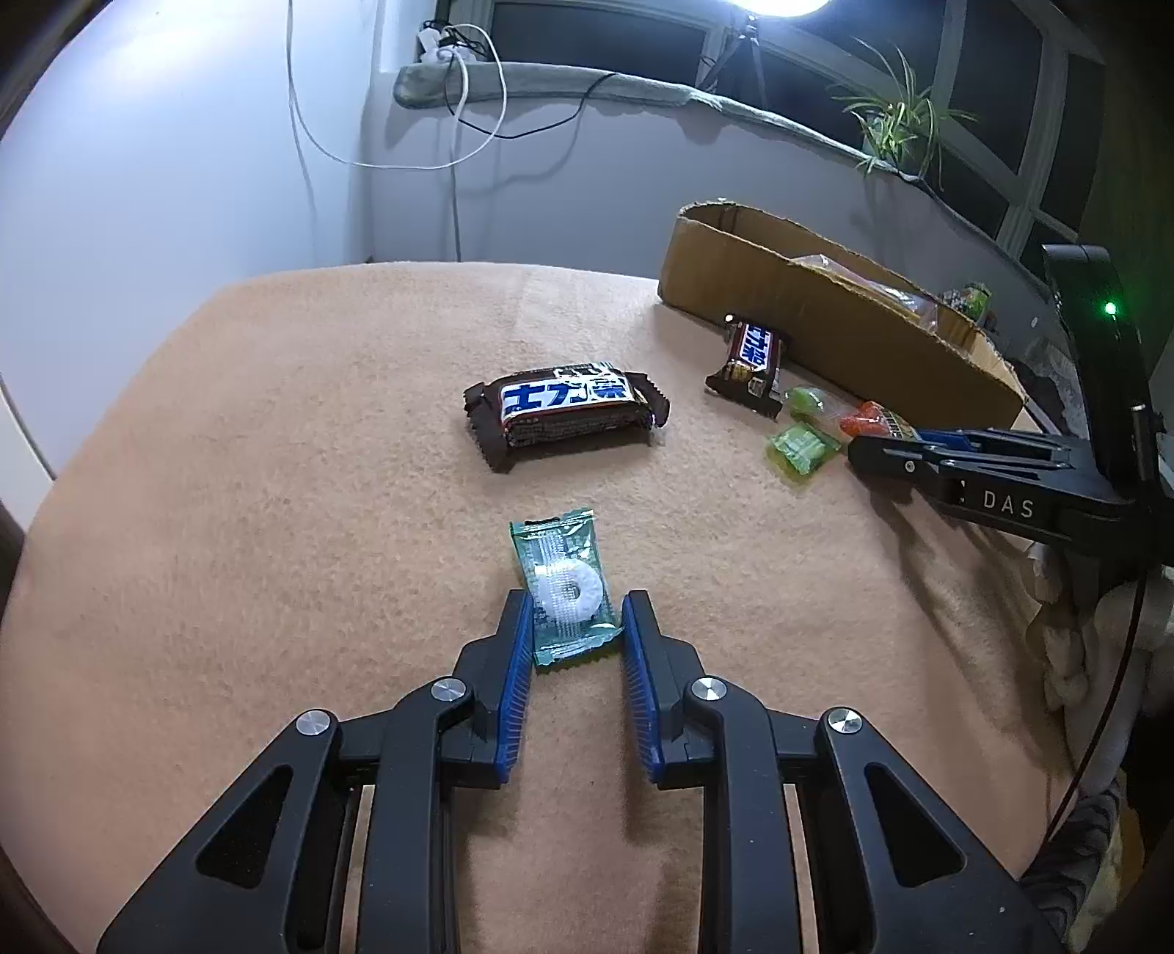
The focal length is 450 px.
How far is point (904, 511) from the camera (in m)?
0.178
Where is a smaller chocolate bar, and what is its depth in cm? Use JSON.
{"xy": [544, 405], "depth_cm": 15.9}
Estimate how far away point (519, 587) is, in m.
0.128
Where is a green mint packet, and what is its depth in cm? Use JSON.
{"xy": [577, 621], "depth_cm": 11.5}
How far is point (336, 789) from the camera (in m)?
0.054
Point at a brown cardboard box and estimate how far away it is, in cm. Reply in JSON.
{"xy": [727, 260], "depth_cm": 22.8}
